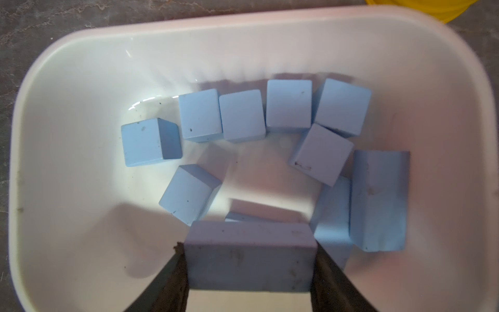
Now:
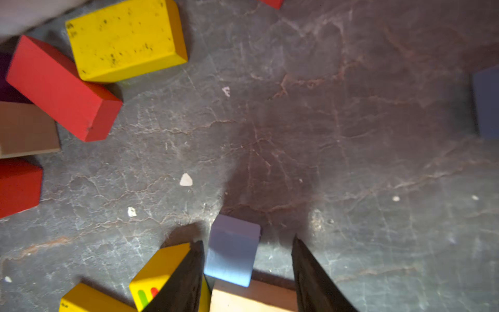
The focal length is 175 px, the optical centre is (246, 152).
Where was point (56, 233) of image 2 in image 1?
out of view
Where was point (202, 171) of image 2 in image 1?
out of view
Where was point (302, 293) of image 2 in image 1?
on the gripper
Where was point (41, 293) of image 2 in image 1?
out of view
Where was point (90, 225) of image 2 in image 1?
out of view
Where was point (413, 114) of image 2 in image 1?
out of view
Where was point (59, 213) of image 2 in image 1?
out of view
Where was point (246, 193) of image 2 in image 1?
out of view
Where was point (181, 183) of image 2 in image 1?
out of view
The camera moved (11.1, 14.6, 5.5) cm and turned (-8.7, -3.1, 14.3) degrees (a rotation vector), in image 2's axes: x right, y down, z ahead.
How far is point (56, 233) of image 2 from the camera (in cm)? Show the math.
In image 1: out of view, so can't triangulate
Depth ≈ 13.6 cm
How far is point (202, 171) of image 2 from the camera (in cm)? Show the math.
In image 1: out of view, so can't triangulate
Depth ≈ 11.2 cm
